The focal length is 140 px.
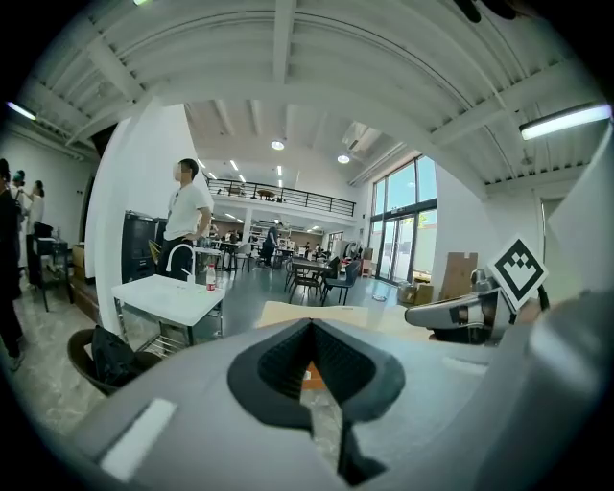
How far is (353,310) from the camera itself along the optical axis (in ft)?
3.69

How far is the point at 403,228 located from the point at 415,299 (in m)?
2.50

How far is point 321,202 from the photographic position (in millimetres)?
6190

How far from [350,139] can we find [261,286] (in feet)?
17.34

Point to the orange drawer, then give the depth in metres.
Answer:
[313,373], 0.429 metres

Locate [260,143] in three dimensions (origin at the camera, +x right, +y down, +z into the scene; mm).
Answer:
(-2126, -4634, 5470)

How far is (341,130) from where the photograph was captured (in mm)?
4611

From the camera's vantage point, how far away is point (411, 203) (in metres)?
3.89

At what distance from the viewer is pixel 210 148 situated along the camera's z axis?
516.3cm

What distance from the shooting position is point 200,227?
108.8 centimetres

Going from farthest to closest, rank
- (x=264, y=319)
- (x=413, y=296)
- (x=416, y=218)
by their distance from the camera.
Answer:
(x=416, y=218) > (x=413, y=296) > (x=264, y=319)

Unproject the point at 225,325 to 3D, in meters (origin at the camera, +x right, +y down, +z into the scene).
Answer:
(-0.845, 0.805, 1.268)

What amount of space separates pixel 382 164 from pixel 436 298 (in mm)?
4801

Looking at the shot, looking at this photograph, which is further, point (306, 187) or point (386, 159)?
point (306, 187)

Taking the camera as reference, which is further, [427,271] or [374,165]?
[374,165]

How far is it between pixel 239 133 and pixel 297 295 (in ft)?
23.68

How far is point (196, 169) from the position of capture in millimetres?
1064

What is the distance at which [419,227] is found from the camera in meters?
3.59
